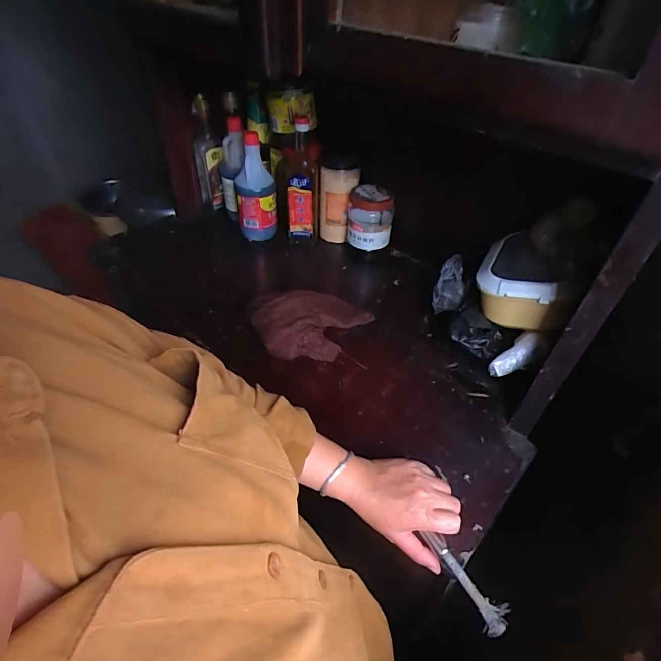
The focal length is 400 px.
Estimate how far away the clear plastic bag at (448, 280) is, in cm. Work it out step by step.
Edge pixels: (454, 254), (450, 311)
Actual span ≈ 9.7 cm
Span in pixels = √((454 - 450)² + (311 - 254)²) = 57 px
Distance from the camera = focal length · actual span / span in pixels = 400 · 9.7 / 57 = 68.1 cm
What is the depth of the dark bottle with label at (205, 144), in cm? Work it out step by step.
Edge pixels: (203, 95), (208, 206)
Actual span ≈ 27.0 cm
Span in pixels = √((208 - 203)² + (206 - 95)²) = 111 px
Distance from the camera = focal length · actual span / span in pixels = 400 · 27.0 / 111 = 97.3 cm
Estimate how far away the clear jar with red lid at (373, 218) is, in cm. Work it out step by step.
Edge pixels: (369, 184), (369, 252)
Actual span ≈ 14.6 cm
Span in pixels = 252 - 184 = 68 px
Distance from the camera = focal length · actual span / span in pixels = 400 · 14.6 / 68 = 85.9 cm
